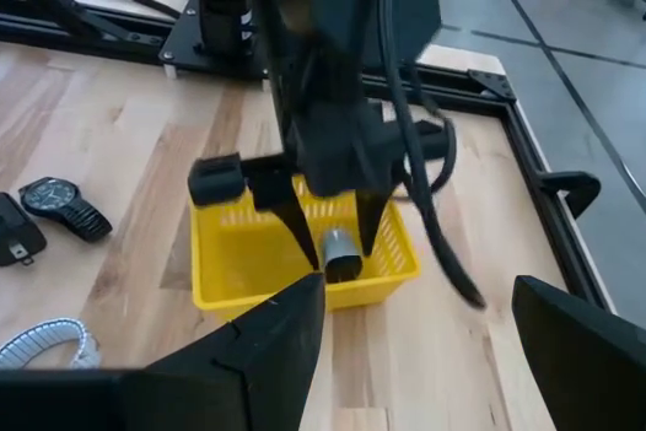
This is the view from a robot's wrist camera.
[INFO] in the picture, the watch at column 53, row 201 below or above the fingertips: above
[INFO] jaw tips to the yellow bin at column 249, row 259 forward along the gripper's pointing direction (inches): 8.0
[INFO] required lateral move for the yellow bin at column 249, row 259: left
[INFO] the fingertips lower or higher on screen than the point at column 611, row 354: higher
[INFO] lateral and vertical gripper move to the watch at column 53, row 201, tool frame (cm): 26.3 left, then 3.7 down
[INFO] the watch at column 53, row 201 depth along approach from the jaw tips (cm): 19.5
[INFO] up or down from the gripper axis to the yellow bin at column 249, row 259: down
